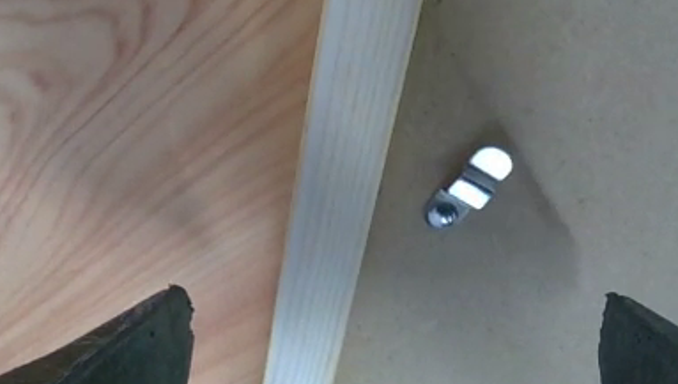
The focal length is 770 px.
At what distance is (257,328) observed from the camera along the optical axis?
0.184m

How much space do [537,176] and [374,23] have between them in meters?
0.055

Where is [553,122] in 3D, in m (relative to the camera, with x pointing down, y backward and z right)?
(-0.014, -0.150, 0.043)

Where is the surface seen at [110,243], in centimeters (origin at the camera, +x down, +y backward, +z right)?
(1.1, -17.2, -5.0)

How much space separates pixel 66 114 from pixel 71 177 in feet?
0.050

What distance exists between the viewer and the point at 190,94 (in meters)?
0.151

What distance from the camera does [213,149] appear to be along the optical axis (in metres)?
0.157

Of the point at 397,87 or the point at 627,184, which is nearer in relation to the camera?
the point at 397,87

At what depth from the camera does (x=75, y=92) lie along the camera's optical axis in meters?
0.152

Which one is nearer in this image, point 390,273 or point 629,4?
point 629,4

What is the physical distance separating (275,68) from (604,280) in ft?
0.290

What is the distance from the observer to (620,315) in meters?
0.129

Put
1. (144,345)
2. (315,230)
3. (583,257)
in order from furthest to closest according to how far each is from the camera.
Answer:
(583,257)
(315,230)
(144,345)

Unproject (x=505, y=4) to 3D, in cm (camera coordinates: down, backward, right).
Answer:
(-3.4, -13.7, 3.0)

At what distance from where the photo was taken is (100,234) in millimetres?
171

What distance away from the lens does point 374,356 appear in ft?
0.614

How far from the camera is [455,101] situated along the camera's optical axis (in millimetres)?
148

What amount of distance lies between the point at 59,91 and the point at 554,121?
9.7 cm

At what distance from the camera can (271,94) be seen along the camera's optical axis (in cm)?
15.0

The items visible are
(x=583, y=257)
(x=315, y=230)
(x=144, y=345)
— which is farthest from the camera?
(x=583, y=257)

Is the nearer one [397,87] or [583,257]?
[397,87]

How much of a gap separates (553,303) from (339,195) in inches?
2.66
